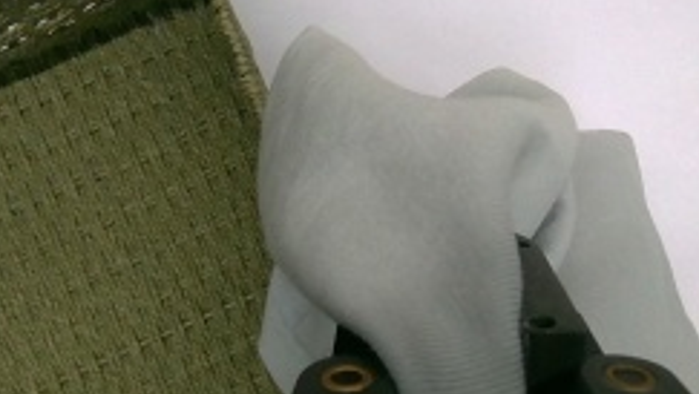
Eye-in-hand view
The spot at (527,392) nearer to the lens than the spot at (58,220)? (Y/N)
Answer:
Y.
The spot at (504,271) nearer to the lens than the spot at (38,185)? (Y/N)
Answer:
Y.
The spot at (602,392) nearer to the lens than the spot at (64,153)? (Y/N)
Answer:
Y.
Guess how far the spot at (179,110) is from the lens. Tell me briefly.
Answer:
The spot at (179,110) is at a depth of 380 millimetres.
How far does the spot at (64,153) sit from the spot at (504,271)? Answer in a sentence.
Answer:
In the real scene, the spot at (504,271) and the spot at (64,153) are separated by 348 millimetres, point to point.
